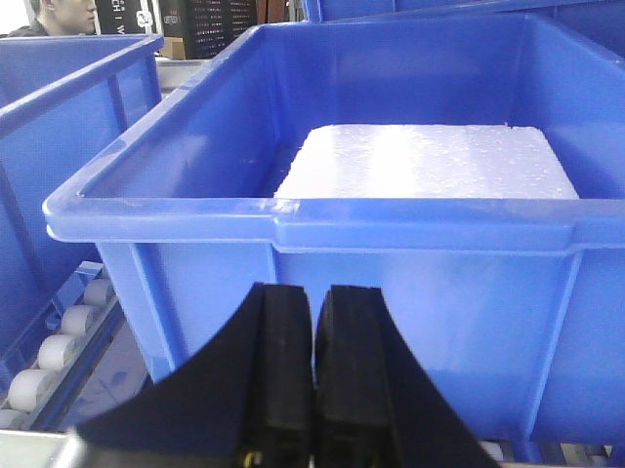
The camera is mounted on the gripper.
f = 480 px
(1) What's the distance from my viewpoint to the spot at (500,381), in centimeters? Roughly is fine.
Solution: Around 27cm
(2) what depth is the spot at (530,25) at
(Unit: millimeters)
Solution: Around 558mm
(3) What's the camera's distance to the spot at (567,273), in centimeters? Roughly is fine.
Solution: Around 22cm
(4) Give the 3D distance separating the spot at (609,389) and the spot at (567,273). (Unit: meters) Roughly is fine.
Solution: Around 0.09m
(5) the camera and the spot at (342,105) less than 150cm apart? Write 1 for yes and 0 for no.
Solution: 1
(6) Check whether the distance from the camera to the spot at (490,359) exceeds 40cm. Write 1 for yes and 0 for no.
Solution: 0
